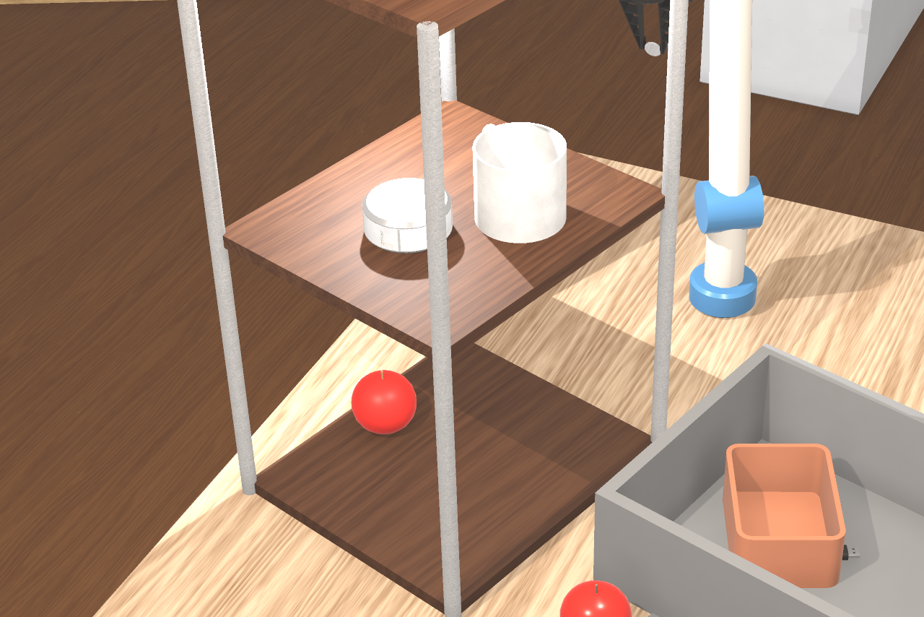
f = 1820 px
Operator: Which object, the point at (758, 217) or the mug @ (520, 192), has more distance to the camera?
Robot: the point at (758, 217)
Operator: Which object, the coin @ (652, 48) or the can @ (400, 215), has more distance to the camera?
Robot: the coin
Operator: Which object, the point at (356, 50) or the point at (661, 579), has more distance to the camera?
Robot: the point at (356, 50)
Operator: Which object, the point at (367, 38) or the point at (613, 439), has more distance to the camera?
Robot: the point at (367, 38)
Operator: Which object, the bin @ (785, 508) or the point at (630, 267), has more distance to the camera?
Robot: the point at (630, 267)
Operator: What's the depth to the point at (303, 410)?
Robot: 7 ft
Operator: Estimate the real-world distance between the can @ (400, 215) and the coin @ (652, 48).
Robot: 3 ft
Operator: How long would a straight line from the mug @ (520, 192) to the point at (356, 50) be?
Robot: 8 ft
